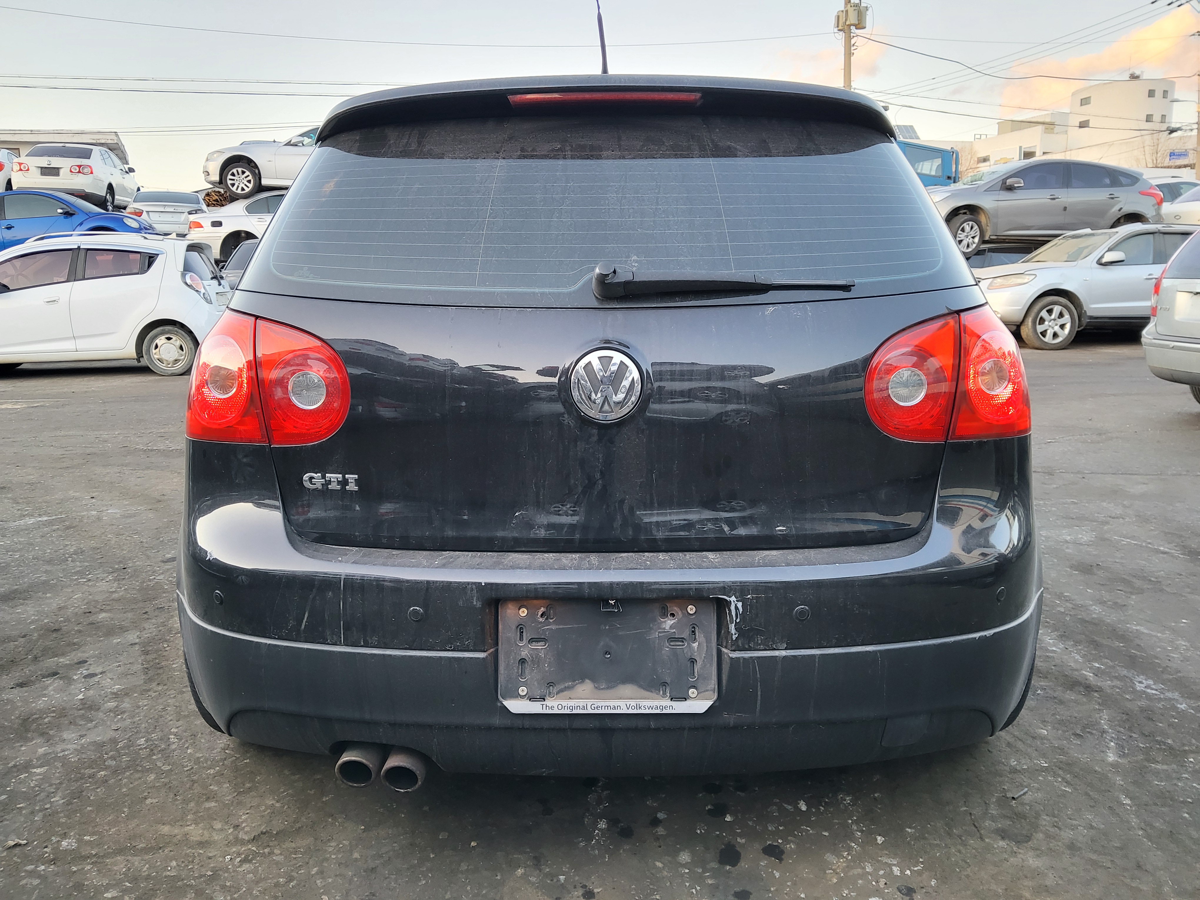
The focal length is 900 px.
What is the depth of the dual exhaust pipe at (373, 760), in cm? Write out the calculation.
Edges: (337, 762), (426, 771)
True span ≈ 15.1 cm
Apparent span = √((426 − 337)² + (771 − 762)²) = 89 px
Distance = focal length × true span / apparent span = 900 × 15.1 / 89 = 152.7 cm
